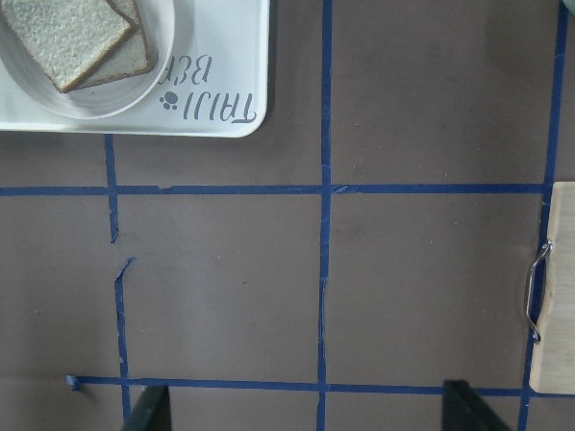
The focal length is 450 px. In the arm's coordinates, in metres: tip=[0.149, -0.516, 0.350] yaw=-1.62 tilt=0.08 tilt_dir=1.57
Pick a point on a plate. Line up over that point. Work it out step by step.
Plate: at (105, 100)
Going straight down, the gripper lands at: (305, 246)
Offset right in the picture ≈ -0.220 m
Offset up in the picture ≈ 0.166 m
Picture right, in the arm's axes = (cos(yaw), sin(yaw)) = (cos(-1.62), sin(-1.62)) = (-0.049, -0.999)
Picture up, in the arm's axes = (-sin(yaw), cos(yaw)) = (0.999, -0.049)
Move = offset right × picture right + offset up × picture up = -0.220 × (-0.049, -0.999) + 0.166 × (0.999, -0.049) = (0.177, 0.212) m
New position = tip + move = (0.149, -0.516) + (0.177, 0.212) = (0.326, -0.304) m
Distance to move = √(0.177² + 0.212²) = 0.276 m
Already lined up (within 0.02 m)? 0.276 ≥ 0.02, so no
